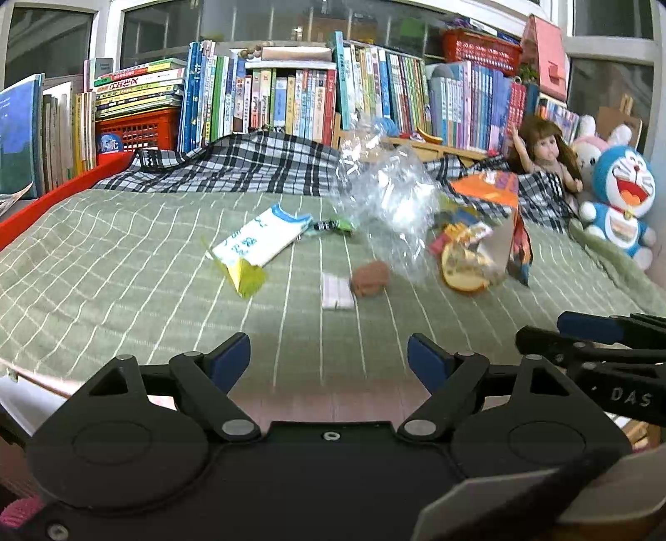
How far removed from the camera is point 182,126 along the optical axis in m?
0.611

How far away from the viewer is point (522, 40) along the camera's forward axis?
2.010 ft

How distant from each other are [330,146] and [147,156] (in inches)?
16.22

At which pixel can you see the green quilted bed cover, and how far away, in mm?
(124, 271), 269 mm

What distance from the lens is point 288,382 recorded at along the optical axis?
19.3cm

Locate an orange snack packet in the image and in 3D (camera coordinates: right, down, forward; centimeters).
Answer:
(487, 195), at (18.5, -8.0, 33.0)

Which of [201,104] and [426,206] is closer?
[426,206]

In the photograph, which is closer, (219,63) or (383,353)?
(383,353)

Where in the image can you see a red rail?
(42, 212)

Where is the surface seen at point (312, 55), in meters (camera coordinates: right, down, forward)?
(-0.042, -0.479, 0.601)

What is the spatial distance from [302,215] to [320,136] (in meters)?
0.349

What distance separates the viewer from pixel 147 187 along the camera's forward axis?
1.566 feet

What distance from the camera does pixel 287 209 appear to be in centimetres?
43.2

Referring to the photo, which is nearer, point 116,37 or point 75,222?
point 75,222

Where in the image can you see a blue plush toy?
(620, 195)

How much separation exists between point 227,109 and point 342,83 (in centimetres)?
27.4

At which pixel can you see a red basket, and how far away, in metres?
[137,129], 0.577 metres

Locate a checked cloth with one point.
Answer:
(249, 166)

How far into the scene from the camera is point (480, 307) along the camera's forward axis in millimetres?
281

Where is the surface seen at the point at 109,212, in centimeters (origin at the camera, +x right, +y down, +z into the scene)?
(-30.6, -7.0, 34.7)

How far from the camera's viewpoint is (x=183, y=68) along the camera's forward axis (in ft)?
1.782

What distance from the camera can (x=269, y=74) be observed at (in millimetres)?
611

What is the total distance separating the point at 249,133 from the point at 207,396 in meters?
0.656
